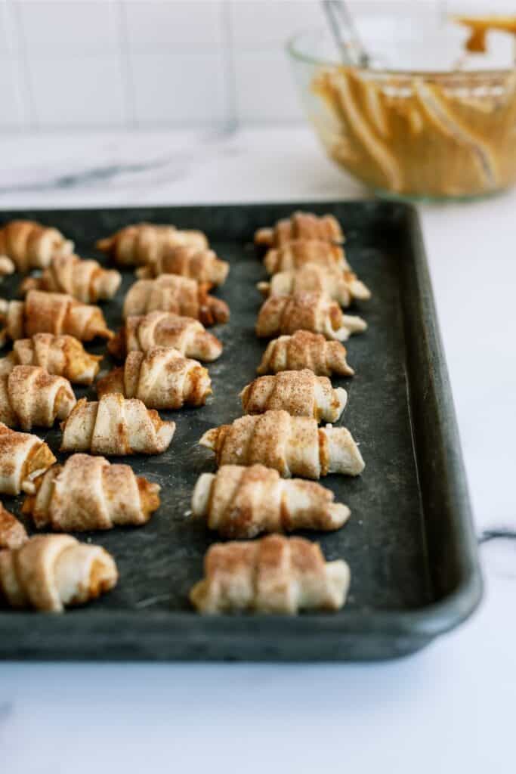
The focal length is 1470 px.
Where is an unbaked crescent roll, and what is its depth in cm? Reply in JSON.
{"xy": [285, 445], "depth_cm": 76.0}
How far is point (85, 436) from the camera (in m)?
0.802
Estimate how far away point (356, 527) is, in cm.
73.7
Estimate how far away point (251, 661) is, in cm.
67.2
